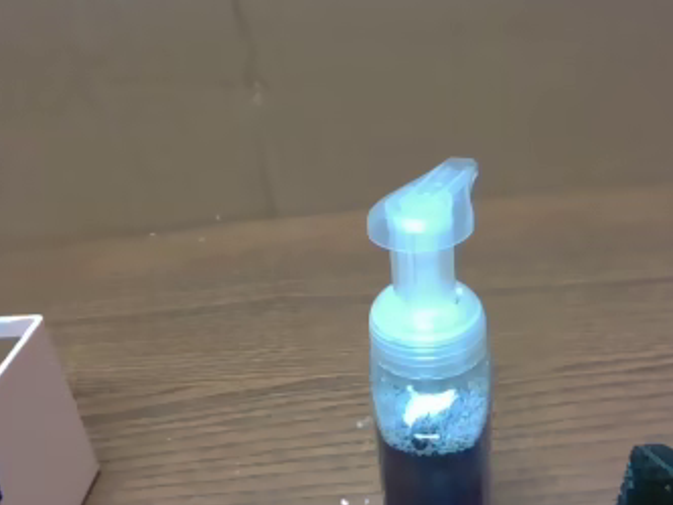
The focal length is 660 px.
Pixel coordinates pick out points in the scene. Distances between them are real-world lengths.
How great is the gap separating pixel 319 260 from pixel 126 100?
23.1 cm

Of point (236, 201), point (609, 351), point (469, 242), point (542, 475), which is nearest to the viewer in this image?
point (542, 475)

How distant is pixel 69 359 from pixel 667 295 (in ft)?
1.354

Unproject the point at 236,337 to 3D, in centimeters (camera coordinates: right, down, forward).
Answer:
(-7.1, 6.0, 46.1)

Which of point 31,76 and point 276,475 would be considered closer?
point 276,475

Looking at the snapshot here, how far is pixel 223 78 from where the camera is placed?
57.4 cm

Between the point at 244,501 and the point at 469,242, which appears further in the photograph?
the point at 469,242

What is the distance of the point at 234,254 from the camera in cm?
58.1

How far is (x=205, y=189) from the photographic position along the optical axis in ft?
2.046

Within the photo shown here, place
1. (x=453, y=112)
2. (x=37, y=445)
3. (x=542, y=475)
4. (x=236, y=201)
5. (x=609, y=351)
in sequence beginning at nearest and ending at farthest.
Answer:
1. (x=37, y=445)
2. (x=542, y=475)
3. (x=609, y=351)
4. (x=453, y=112)
5. (x=236, y=201)

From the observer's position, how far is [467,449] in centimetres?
22.6

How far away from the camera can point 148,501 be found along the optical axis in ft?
1.104

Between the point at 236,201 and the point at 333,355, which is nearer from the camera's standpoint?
the point at 333,355

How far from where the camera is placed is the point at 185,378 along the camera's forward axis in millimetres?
427

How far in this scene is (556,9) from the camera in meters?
0.540

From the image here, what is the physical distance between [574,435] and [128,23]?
0.468 metres

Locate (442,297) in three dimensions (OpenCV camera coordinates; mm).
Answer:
(36, 15, 228)

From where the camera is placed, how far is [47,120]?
1.954 feet

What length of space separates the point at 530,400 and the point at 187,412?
0.199 meters

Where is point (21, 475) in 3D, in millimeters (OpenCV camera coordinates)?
(-140, 99, 284)

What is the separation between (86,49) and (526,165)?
406 millimetres

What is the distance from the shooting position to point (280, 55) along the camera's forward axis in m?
0.563

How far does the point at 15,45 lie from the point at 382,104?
33.0cm
